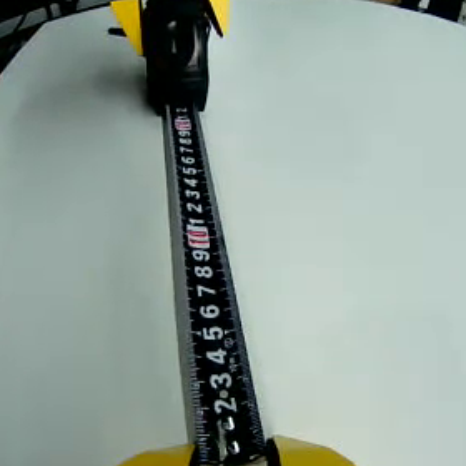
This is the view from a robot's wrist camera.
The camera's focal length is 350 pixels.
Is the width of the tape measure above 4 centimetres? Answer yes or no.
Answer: no
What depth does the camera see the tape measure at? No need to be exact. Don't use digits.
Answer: twelve centimetres
